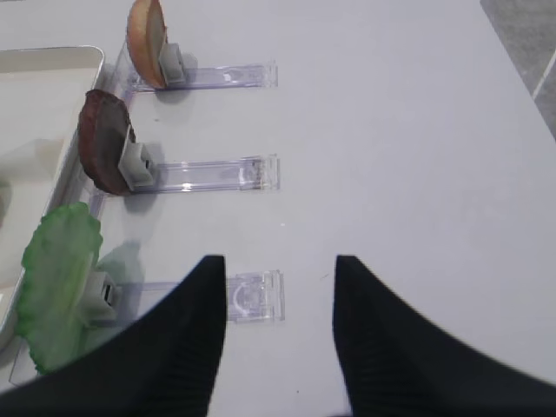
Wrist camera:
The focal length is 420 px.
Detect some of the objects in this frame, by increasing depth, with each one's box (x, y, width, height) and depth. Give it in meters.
1. green toy lettuce: [16, 202, 87, 172], 0.278 m
2. brown toy meat patty: [78, 89, 52, 106], 0.346 m
3. white tray: [0, 46, 104, 302], 0.501 m

